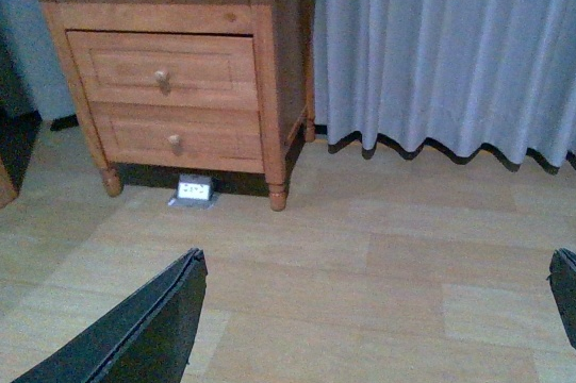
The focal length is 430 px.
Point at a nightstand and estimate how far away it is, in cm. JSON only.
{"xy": [187, 63], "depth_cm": 81.3}
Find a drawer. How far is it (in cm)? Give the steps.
Location: (166, 69)
Edges: (76, 66), (255, 74)
Size in pixels = √((255 - 76)² + (74 - 66)²) = 179 px
True size ≈ 36.7 cm
Distance from the camera = focal length × true size / size in pixels = 430 × 36.7 / 179 = 88.2 cm
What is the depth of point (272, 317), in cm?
74.3
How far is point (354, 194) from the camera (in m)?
1.071
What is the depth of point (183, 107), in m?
0.860
